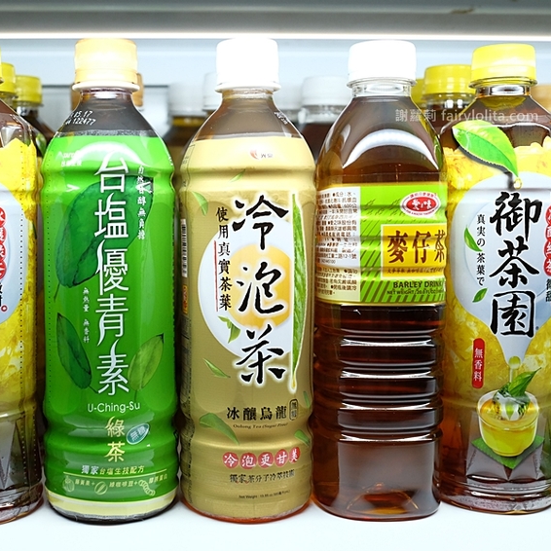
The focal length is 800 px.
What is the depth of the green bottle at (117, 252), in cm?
40.2
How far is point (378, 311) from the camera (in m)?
0.371
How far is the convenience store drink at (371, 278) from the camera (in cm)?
40.3
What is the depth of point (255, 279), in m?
0.369
